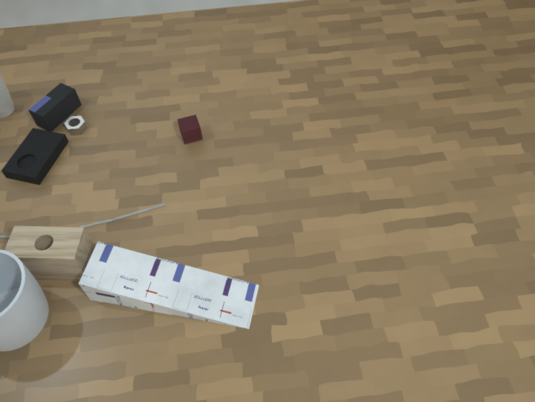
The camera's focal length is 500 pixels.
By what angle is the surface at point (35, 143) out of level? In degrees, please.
About 0°

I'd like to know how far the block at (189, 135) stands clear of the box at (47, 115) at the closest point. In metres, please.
About 0.167 meters

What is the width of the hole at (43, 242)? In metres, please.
About 0.020 meters

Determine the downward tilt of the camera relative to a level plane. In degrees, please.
About 54°

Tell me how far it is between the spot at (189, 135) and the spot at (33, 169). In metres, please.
About 0.213 meters

